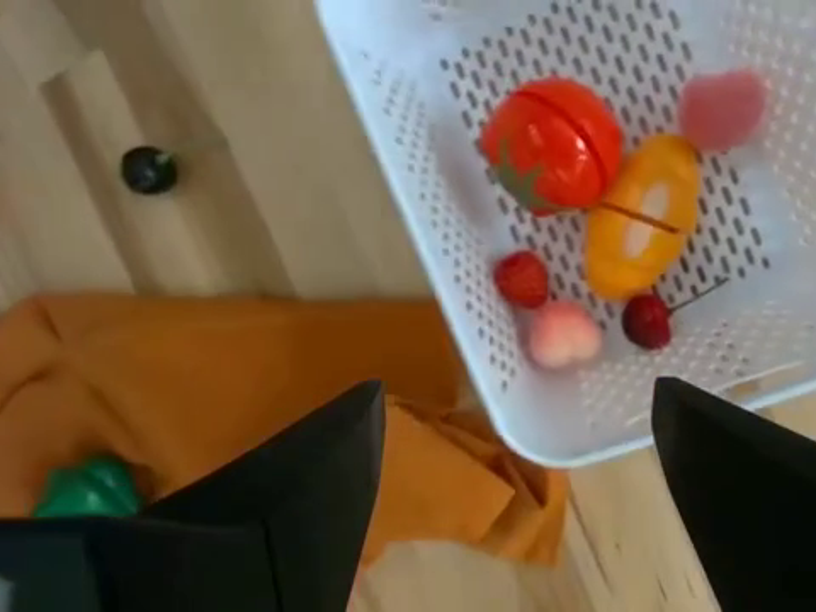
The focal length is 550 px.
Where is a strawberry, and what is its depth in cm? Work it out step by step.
Position in the image: (521, 277)
Edges: (518, 252), (524, 308)
Apparent span = √((524 − 518)² + (308 − 252)²) = 56 px
Real span ≈ 2.5 cm
Distance = focal length × real span / apparent span = 550 × 2.5 / 56 = 24.6 cm
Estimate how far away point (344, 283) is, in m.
0.281
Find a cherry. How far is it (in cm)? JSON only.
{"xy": [646, 320], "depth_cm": 24.1}
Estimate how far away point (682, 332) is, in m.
0.251
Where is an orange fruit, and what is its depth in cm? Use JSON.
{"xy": [641, 215], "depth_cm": 21.7}
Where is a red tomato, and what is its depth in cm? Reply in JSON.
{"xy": [551, 145], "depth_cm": 20.5}
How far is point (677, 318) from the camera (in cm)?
25.3
